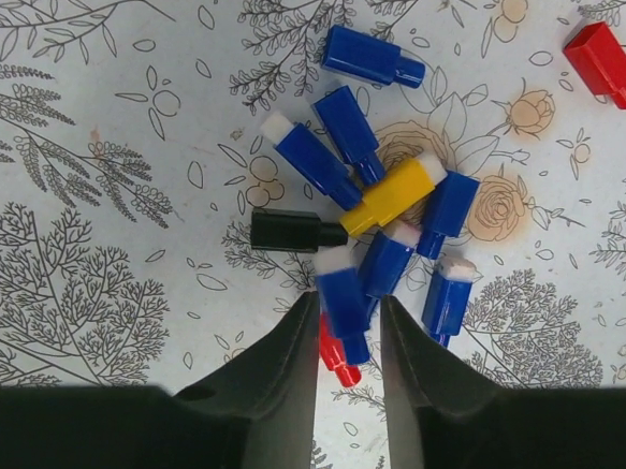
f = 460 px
The depth of the pen caps located at 351,129 is 153 millimetres.
Going straight from the table located at 31,114 to the pen caps located at 351,129 covers 98 millimetres.
The picture puts the table located at 31,114 at a depth of 150 millimetres.
The distance from the camera to the spot at pixel 329,156 is 153 millimetres.
The spot at pixel 561,33 is at a depth of 166 millimetres.
The spot at pixel 91,311 sits 168 millimetres from the camera.
distance from the spot at pixel 111,44 to the spot at pixel 329,156 is roughly 74 millimetres
